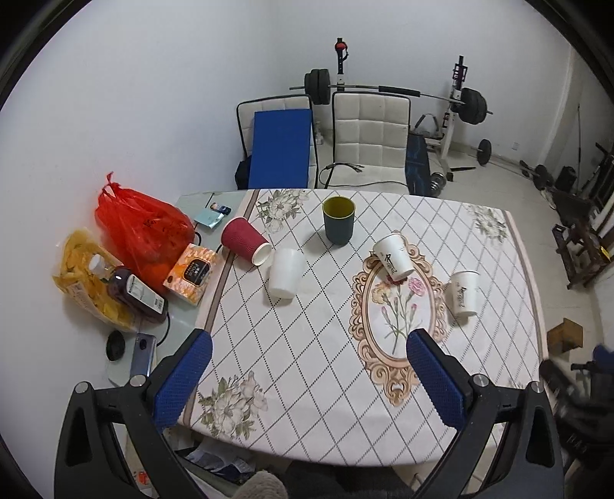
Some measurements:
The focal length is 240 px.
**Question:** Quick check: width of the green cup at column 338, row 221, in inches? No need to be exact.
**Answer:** I'd estimate 3in.

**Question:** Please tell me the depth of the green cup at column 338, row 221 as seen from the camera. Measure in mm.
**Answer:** About 494mm from the camera.

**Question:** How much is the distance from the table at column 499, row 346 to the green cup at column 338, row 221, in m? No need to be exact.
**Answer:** About 0.48m, straight-line.

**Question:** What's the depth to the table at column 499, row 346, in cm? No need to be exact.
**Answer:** Roughly 39cm.

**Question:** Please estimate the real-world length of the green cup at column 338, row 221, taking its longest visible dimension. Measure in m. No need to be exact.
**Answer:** That's around 0.12m.

